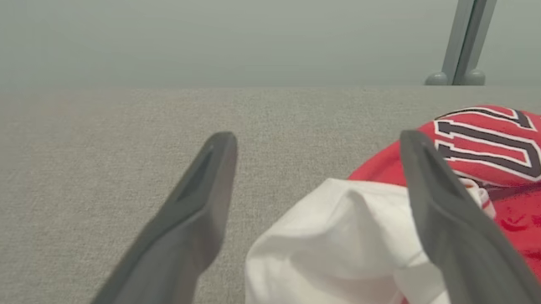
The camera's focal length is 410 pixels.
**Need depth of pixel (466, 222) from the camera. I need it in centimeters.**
approximately 7.3 centimeters

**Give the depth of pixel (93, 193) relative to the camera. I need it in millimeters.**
approximately 281 millimeters

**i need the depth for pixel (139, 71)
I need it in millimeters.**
approximately 685 millimeters

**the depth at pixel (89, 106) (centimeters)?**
approximately 38.4 centimeters

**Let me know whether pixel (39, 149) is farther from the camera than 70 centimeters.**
nope

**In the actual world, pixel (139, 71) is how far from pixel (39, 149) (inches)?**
approximately 15.1 inches

